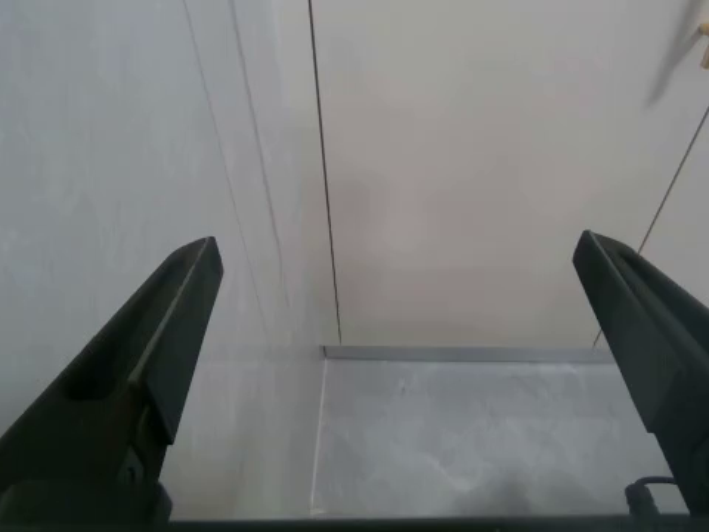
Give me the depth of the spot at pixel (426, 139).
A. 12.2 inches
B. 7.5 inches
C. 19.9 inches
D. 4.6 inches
C
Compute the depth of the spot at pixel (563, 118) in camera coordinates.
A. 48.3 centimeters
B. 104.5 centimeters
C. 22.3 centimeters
A
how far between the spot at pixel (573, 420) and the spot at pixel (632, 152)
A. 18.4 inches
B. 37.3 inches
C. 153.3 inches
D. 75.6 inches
A
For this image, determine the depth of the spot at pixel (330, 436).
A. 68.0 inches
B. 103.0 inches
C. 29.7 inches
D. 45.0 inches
C
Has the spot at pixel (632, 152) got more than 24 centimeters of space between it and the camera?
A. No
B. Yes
B
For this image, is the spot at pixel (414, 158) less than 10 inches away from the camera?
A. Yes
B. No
B
